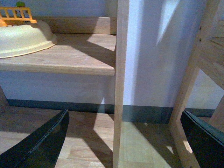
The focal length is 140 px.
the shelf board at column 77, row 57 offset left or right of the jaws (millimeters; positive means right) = -82
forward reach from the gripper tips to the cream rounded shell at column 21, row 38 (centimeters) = 23
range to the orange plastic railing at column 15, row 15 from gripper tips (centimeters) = 39
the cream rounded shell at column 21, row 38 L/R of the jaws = left
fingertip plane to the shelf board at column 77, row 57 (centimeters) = 21
